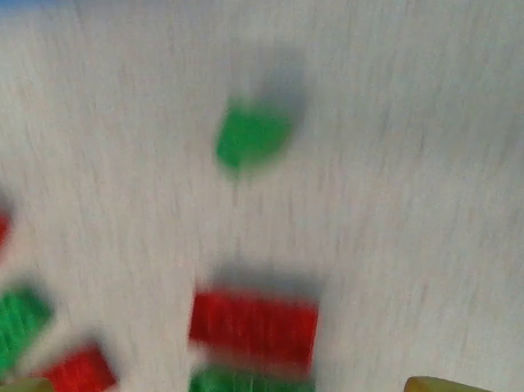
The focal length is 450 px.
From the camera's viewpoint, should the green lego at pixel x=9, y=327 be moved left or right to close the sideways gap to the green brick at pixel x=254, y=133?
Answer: right
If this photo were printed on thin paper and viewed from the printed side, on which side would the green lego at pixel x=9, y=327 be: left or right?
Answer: left
